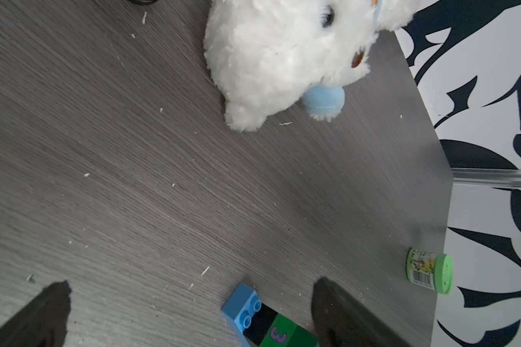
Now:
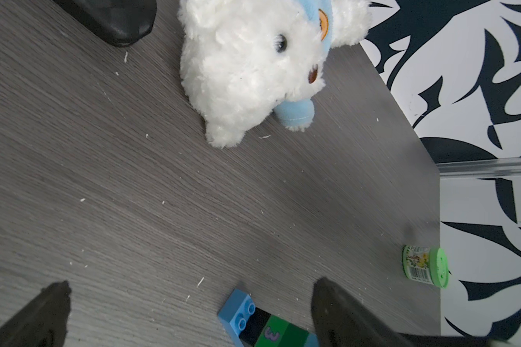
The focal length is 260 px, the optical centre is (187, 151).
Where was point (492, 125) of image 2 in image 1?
[520, 134]
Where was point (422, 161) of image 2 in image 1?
[438, 164]
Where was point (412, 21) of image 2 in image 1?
[457, 10]
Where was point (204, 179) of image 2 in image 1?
[218, 163]
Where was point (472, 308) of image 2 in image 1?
[466, 315]
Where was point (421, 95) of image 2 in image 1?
[449, 94]
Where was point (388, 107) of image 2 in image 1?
[413, 104]
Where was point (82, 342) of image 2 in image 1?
[78, 325]
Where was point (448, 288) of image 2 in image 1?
[449, 295]
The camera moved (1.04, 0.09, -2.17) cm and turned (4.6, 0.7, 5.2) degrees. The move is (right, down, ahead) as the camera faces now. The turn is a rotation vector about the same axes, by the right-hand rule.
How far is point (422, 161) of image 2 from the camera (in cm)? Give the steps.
Match in image 1: (438, 164)
Lens distortion: small
With the camera's turn undone = (438, 164) rotated by (-4.6, -0.7, -5.2) degrees = (434, 162)
Disparity in x = 434 − 422 = 12 px
Pixels from centre = 434 − 187 = 247 px
Depth = (focal length × move right − pixels from centre × move ahead) / disparity = (260 × 1.04 − 247 × (-2.17)) / 12 = (270.4 − (-535.99)) / 12 = 806.39 / 12 = 67.2 cm
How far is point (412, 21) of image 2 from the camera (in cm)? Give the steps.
Match in image 1: (457, 10)
Lens distortion: small, but non-square pixels can throw off triangulation
Depth by eye ≈ 50.0 cm
